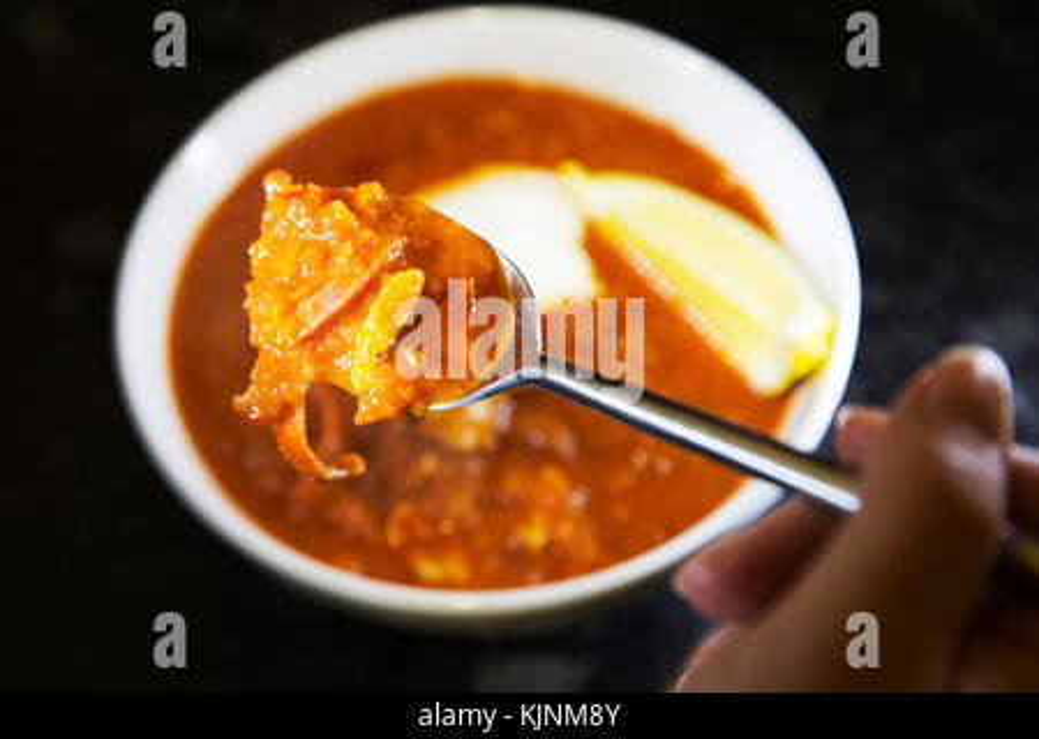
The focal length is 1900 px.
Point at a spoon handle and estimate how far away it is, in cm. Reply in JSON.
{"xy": [705, 435], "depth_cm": 32.5}
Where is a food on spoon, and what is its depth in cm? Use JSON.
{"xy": [354, 305], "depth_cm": 31.6}
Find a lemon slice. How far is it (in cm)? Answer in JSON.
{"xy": [714, 273], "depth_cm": 39.6}
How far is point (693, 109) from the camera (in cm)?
41.6
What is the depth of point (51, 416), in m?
0.439
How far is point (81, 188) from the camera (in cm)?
48.4
